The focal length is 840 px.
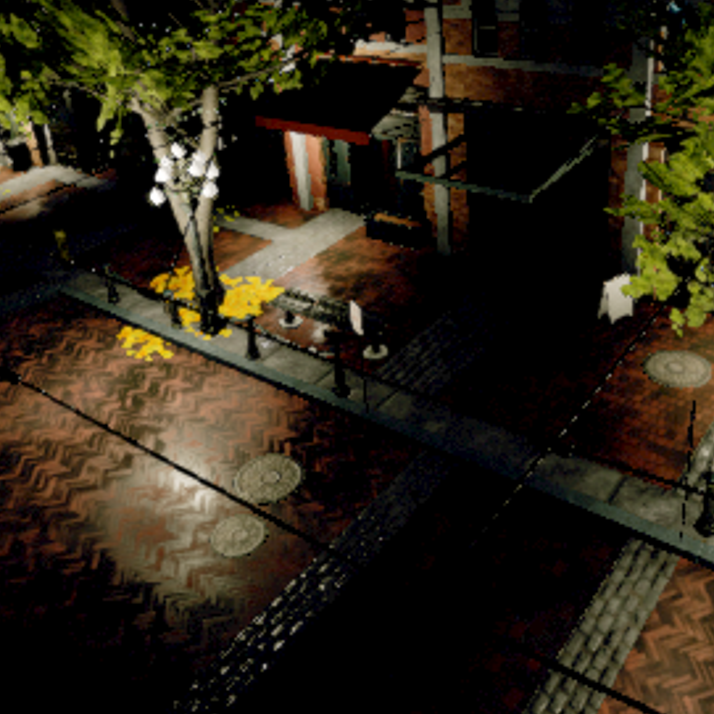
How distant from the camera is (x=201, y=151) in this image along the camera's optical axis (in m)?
14.9

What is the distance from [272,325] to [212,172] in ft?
10.2

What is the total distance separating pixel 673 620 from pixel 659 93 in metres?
7.94

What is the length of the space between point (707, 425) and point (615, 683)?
455cm

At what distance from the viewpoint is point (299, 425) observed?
1355cm

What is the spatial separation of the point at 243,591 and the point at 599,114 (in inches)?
278

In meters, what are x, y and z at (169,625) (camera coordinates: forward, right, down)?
(10.63, -2.24, 3.09)

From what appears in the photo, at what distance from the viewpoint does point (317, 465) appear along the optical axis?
1274 centimetres

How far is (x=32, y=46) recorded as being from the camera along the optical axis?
1294 cm

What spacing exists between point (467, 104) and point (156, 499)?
8.87 meters

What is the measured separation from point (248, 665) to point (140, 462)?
415cm

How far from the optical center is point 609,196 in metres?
14.8

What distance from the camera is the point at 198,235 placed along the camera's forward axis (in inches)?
583

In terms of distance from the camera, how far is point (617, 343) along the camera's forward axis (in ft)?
47.2

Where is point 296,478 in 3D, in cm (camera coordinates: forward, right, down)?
(1254, -88, 164)

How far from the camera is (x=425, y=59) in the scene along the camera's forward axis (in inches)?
637

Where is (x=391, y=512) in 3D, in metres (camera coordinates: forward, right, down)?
(11.82, 0.46, 1.99)

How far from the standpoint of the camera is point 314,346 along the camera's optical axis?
49.8ft
